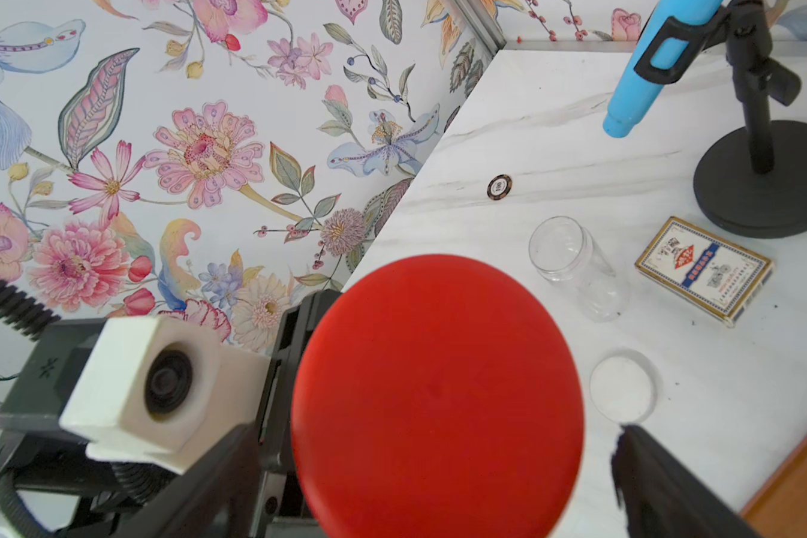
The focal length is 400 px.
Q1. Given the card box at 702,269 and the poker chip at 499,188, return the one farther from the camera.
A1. The poker chip is the more distant one.

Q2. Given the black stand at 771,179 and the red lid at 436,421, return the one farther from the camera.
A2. The black stand is the more distant one.

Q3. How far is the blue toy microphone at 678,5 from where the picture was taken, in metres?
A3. Approximately 0.251m.

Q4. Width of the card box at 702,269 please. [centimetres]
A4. Around 6.0cm, I'd say.

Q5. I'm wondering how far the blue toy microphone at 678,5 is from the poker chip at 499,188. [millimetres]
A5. The distance is about 359mm.

